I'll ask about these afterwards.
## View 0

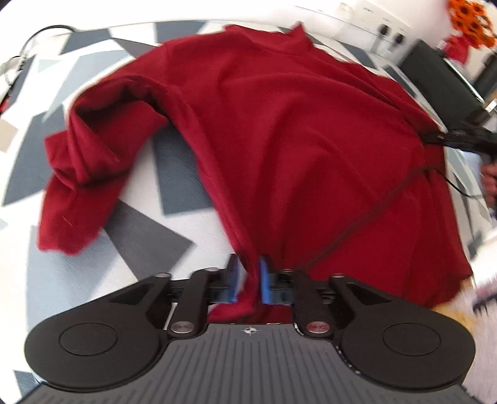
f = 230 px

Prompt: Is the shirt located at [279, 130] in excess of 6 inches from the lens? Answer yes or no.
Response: Yes

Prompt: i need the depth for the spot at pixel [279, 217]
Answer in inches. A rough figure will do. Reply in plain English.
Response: Its depth is about 7 inches.

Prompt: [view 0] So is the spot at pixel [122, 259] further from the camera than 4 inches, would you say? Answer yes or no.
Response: Yes

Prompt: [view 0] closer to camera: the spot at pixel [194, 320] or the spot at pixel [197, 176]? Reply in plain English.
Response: That's the spot at pixel [194, 320].

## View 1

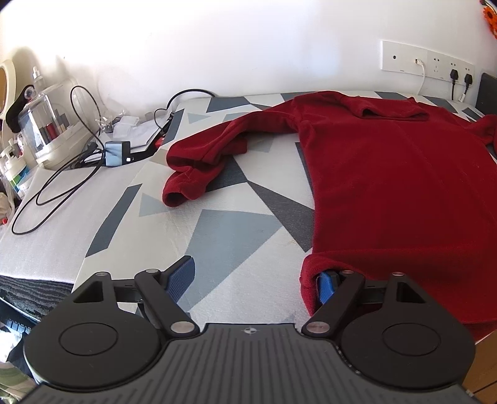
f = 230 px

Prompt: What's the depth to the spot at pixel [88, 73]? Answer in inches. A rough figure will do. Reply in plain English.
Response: Looks like 18 inches.

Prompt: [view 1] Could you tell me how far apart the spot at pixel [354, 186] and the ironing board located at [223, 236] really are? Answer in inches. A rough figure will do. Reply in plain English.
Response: Somewhere around 6 inches.

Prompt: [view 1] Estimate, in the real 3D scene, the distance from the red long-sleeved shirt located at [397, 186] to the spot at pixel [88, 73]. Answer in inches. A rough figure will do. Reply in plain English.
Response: Roughly 30 inches.

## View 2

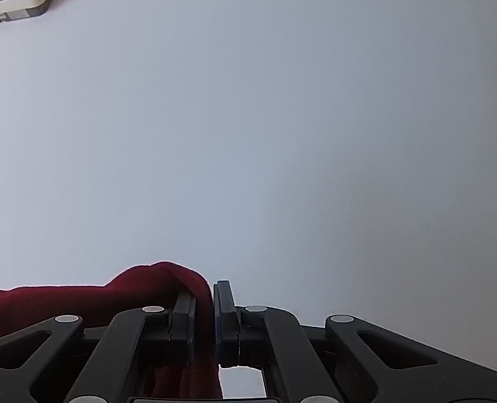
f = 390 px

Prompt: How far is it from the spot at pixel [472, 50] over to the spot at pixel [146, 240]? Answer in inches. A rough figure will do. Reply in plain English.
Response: 39 inches or so.

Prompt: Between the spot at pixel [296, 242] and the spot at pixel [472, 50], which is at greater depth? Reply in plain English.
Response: The spot at pixel [472, 50] is further away.

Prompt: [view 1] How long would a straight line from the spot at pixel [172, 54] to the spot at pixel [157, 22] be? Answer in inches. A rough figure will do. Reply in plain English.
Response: approx 4 inches

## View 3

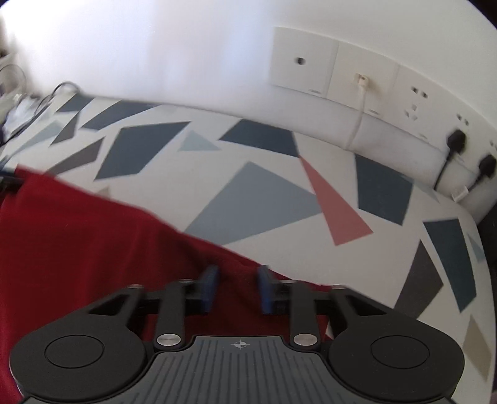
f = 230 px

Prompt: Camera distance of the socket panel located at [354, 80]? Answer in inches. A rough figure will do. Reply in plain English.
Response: Maybe 9 inches.

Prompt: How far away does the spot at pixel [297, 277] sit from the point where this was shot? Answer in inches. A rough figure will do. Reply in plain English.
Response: It's about 7 inches away.

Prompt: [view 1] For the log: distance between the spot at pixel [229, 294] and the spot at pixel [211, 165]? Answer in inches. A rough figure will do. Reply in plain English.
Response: Just about 7 inches.

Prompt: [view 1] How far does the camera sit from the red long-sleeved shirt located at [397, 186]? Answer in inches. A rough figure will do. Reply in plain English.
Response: Roughly 9 inches.

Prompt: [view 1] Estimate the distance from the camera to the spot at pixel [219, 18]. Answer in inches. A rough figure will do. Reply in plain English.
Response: The spot at pixel [219, 18] sits about 16 inches away.

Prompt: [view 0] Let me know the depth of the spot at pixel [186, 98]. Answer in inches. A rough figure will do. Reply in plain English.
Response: Its depth is about 8 inches.

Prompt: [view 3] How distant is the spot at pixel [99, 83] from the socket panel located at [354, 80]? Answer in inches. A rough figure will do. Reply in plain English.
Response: It's about 19 inches.

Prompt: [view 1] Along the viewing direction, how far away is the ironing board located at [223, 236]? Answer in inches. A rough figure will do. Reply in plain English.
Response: The depth is 9 inches.

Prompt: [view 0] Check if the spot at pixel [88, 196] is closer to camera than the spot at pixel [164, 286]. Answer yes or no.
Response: No

